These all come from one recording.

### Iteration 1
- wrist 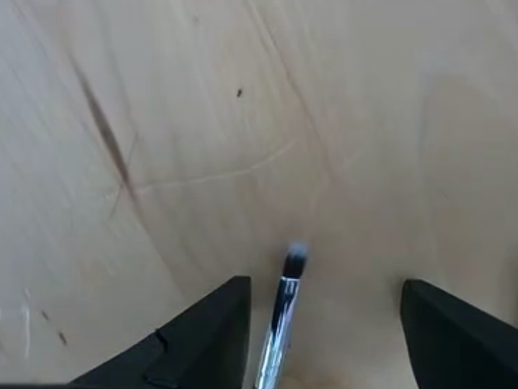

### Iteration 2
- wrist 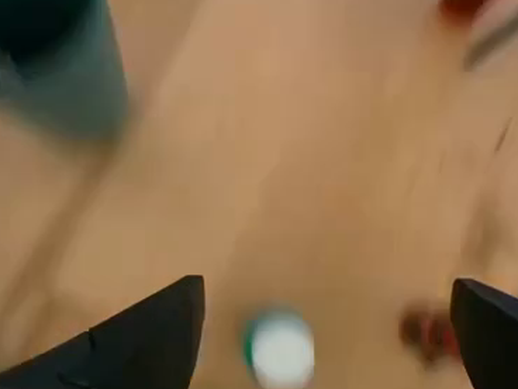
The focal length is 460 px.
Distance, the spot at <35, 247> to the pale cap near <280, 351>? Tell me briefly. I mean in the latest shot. Straight line: 176 mm.
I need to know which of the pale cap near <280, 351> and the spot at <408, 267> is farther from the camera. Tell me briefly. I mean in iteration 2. The spot at <408, 267>, it's more distant.

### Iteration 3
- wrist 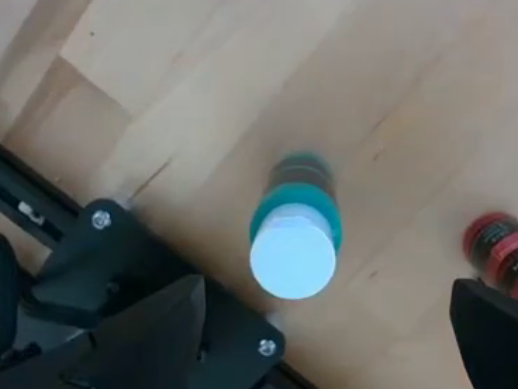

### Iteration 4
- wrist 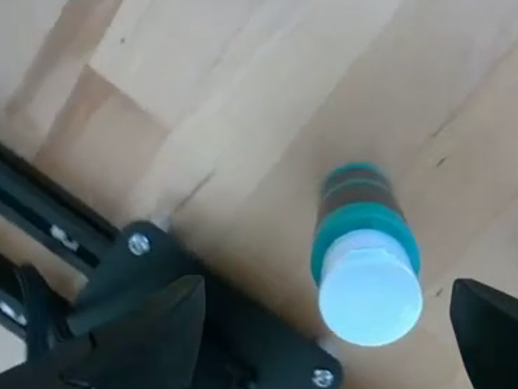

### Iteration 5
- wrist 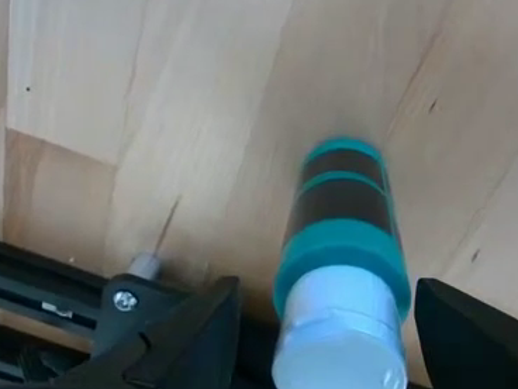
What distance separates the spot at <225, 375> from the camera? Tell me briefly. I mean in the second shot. Roughly 279 mm.
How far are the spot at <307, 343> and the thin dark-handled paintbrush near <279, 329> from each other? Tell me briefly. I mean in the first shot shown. Best guess: 8 mm.

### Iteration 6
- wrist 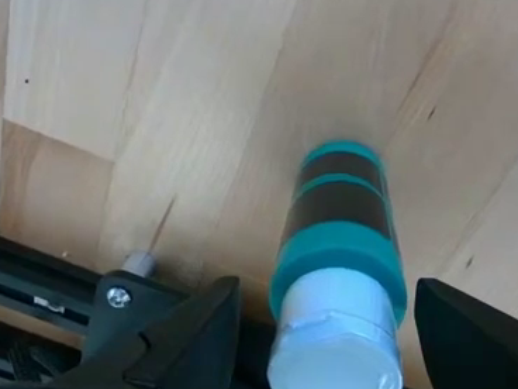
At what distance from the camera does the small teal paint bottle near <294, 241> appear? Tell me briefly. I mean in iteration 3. 141 mm, roughly.
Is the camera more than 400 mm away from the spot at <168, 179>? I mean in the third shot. no
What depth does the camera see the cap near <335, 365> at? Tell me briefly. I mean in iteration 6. About 85 mm from the camera.
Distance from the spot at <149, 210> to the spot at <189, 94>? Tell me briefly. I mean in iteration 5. Straight line: 54 mm.
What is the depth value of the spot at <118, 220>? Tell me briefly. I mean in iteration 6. Roughly 200 mm.
